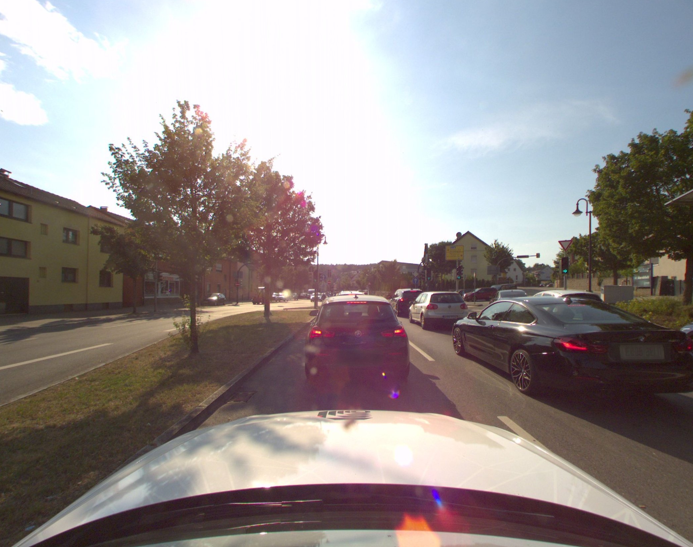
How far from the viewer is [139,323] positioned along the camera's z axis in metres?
15.8

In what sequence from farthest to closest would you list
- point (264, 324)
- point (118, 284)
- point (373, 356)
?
point (118, 284) > point (264, 324) > point (373, 356)

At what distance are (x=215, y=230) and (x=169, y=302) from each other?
1310 inches

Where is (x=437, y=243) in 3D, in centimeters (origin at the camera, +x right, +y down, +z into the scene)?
(1528, -482, 5494)

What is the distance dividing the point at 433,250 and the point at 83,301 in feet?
154

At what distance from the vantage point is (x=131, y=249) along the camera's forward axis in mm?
20707

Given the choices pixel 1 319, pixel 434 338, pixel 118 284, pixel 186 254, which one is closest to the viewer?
pixel 186 254

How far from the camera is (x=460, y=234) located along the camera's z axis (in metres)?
75.6

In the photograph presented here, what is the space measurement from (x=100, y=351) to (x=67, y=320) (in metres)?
12.9

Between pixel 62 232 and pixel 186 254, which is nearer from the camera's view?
pixel 186 254

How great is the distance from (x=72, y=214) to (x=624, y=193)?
31.8m

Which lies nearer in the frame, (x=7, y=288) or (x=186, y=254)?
(x=186, y=254)

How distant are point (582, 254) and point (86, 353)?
30.4 metres

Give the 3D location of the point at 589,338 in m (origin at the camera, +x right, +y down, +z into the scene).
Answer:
(2.95, 0.78, 3.95)

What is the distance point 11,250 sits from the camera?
18.5 metres

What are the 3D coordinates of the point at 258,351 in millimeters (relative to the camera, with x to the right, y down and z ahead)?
(-2083, 1812, 7449)

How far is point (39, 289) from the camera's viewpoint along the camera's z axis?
20.0 m

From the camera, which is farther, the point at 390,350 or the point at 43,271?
the point at 43,271

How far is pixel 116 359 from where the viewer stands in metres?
6.61

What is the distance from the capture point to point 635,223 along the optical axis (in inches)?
507

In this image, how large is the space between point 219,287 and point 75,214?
89.0ft

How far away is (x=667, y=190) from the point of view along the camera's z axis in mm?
15407

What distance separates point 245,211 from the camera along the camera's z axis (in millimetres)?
6954
